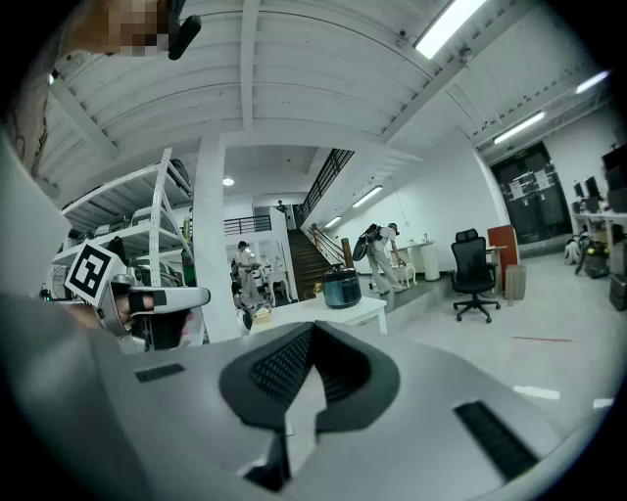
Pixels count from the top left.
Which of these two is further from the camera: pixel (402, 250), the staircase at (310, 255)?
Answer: the staircase at (310, 255)
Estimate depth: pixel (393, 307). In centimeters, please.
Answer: 173.7 cm
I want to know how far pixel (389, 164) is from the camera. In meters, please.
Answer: 2.795 m
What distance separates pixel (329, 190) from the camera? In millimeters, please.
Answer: 3884 mm
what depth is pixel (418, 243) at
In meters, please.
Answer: 2.896 m
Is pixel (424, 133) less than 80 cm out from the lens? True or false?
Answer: false
